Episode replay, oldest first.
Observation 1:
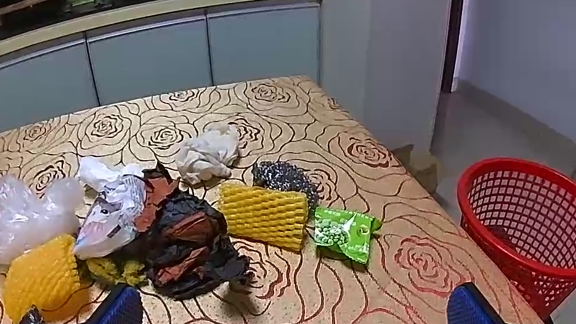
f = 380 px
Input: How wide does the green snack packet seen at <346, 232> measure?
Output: 5.3cm.
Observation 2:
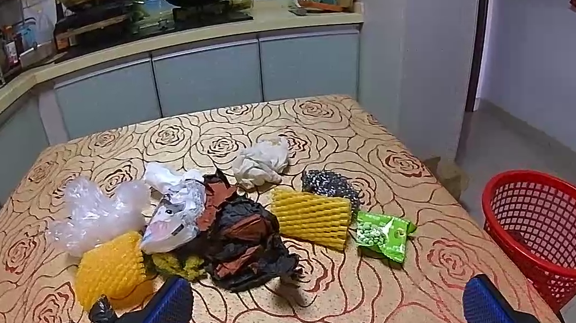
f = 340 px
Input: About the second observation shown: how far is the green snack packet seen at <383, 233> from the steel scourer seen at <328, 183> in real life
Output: 7.4cm.
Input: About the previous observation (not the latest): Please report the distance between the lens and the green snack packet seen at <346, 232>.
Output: 30.7cm.
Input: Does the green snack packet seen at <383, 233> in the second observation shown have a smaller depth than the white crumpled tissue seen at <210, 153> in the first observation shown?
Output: Yes.
